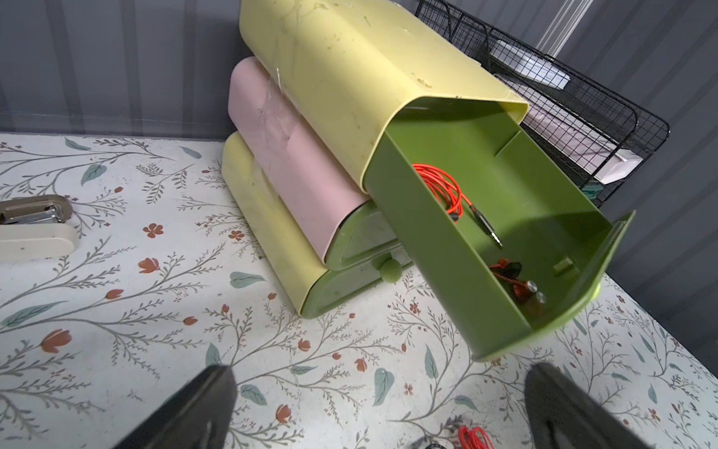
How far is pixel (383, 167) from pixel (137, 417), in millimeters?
222 millimetres
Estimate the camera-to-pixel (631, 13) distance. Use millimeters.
551 millimetres
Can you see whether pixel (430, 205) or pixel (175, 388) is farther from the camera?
pixel (175, 388)
